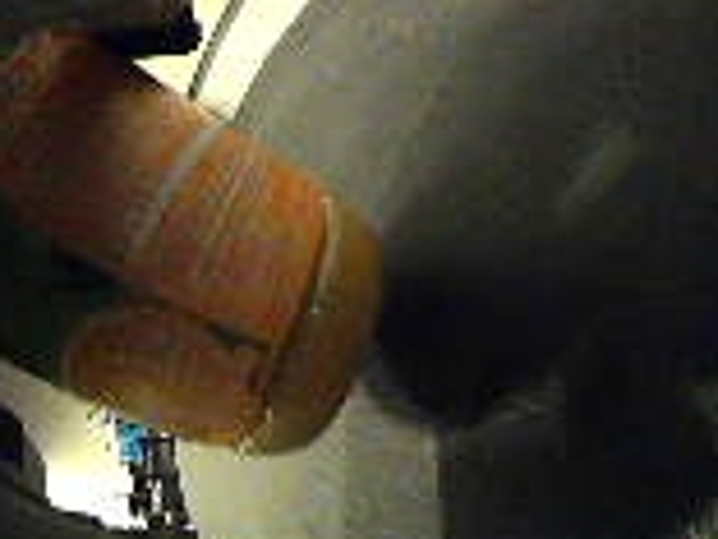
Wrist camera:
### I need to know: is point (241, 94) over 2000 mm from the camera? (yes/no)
no

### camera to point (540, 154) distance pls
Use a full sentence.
From where the picture was taken, point (540, 154) is about 86 mm away.

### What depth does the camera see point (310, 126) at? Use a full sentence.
Along the camera's viewing axis, point (310, 126) is 269 mm out.

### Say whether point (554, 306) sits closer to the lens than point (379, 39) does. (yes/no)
yes

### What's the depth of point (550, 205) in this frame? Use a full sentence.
From where the picture was taken, point (550, 205) is about 79 mm away.

